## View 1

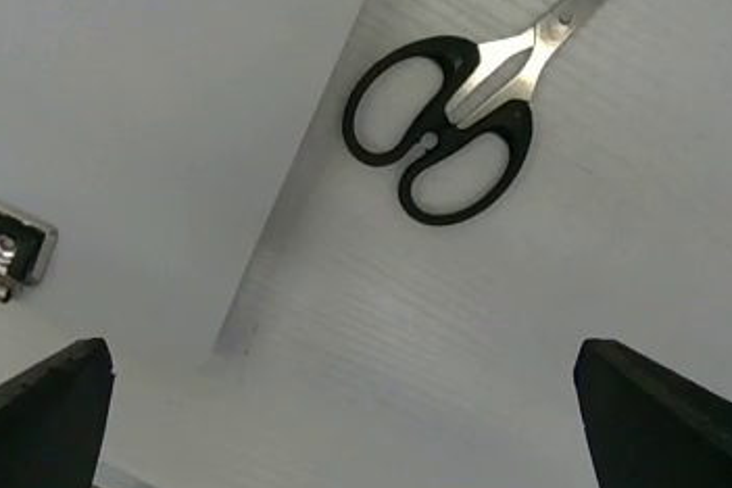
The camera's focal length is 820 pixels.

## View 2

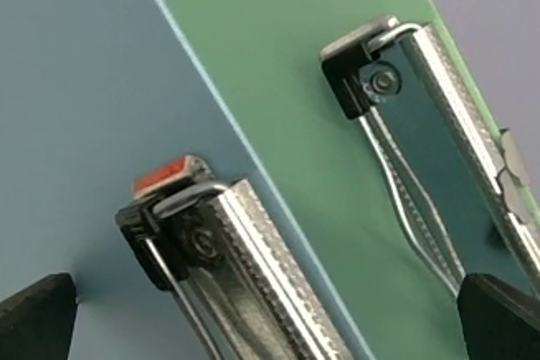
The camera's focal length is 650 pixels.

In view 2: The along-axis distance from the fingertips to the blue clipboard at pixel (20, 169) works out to 2 centimeters.
